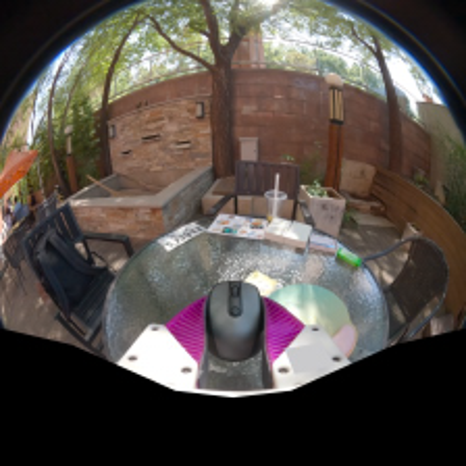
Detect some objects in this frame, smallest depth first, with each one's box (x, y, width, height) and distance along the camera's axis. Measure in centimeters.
1. green round placemat: [268, 285, 84, 52], 38.1 cm
2. yellow packet: [245, 270, 34, 25], 44.8 cm
3. green plastic bottle: [337, 248, 25, 20], 51.2 cm
4. white book: [283, 221, 29, 27], 59.9 cm
5. white book: [264, 218, 27, 25], 64.2 cm
6. clear plastic cup: [264, 189, 23, 34], 67.4 cm
7. black metal chair: [208, 160, 106, 67], 131.6 cm
8. stone planter: [300, 185, 45, 52], 173.1 cm
9. wooden lamp post: [325, 73, 18, 116], 180.4 cm

